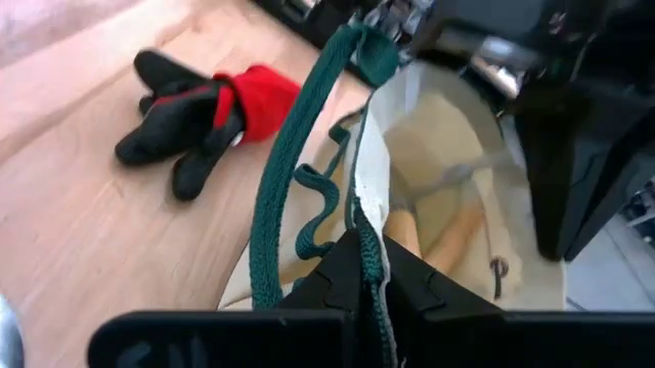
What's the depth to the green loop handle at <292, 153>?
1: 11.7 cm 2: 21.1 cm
1
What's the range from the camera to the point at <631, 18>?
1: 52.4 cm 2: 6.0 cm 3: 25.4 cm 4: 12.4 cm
4
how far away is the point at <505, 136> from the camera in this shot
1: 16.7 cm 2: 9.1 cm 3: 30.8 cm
1
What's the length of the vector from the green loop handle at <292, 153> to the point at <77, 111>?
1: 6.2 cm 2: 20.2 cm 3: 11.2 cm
2
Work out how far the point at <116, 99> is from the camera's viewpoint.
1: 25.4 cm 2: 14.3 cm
1
